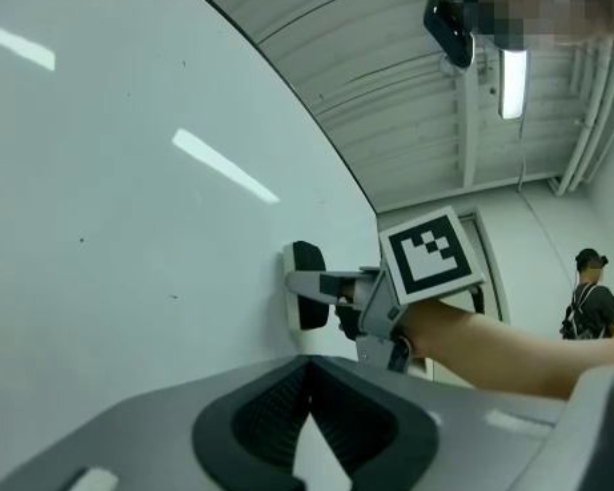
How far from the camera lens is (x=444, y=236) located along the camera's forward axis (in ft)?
0.445

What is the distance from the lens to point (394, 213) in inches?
82.80

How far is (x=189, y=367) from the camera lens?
0.433 feet

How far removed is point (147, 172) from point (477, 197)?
250.6 cm

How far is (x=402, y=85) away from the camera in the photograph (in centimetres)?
115.8

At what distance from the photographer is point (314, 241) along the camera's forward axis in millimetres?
336

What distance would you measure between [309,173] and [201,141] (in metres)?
0.221

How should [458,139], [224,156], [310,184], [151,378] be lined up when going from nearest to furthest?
[151,378], [224,156], [310,184], [458,139]

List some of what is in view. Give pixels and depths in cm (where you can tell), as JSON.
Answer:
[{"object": "person", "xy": [593, 301]}, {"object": "eraser", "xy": [310, 313], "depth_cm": 23.4}]

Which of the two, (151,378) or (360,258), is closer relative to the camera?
(151,378)

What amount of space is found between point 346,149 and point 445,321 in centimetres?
181.7

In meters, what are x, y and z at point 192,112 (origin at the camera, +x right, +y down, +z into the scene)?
(-0.126, -0.149, 0.186)

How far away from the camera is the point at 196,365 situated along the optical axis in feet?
0.451

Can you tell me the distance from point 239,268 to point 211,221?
0.054 metres

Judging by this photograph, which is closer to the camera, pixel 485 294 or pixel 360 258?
pixel 360 258

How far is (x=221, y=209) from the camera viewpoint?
198 mm

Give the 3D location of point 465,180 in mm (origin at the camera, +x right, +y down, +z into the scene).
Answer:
(1491, -646, 1574)

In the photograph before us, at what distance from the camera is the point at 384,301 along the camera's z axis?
0.497ft
